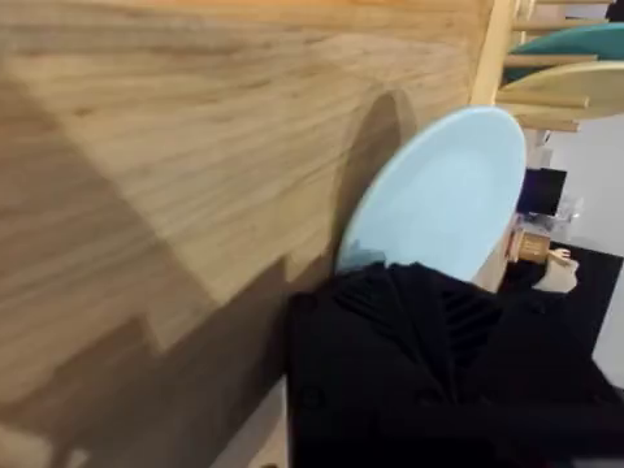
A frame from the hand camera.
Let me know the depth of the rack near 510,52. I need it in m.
0.35 m.
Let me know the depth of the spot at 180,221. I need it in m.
0.10 m.
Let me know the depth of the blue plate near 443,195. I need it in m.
0.21 m.
